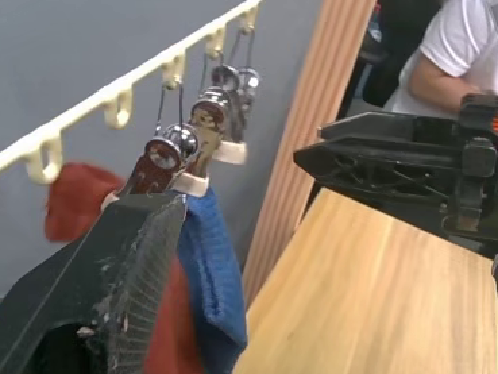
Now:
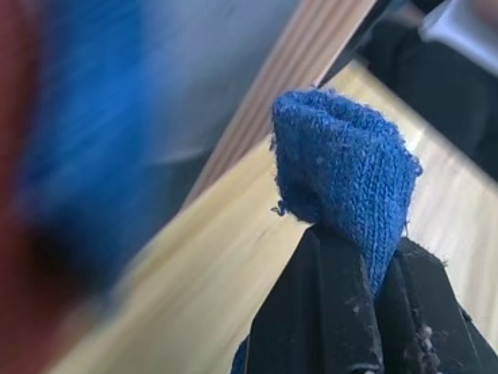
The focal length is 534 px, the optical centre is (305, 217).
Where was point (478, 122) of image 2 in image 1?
hidden
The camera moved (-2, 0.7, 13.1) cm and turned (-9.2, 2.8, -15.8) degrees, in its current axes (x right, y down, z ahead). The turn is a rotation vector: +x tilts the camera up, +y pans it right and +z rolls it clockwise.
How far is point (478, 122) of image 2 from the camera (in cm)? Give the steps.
Same point in image 1: hidden, so can't triangulate
Estimated depth ≈ 93.2 cm
